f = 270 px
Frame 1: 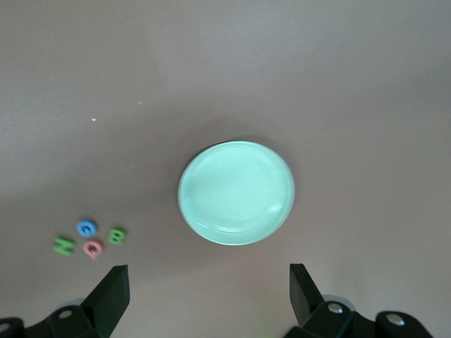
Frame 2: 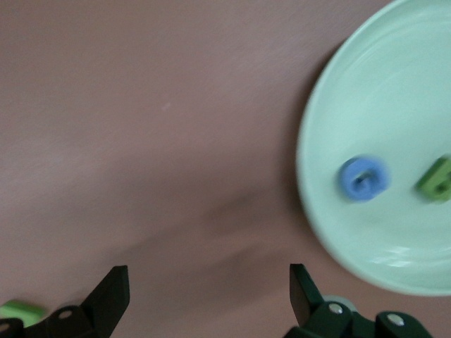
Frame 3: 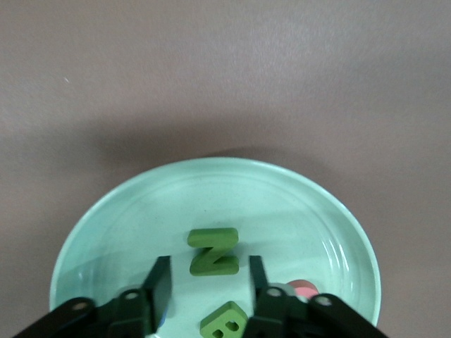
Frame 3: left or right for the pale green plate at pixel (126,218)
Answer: Easy: left.
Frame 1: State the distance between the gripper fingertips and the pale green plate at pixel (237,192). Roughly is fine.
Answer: About 13 inches.
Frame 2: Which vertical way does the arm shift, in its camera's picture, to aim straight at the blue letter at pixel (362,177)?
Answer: Camera frame says up.
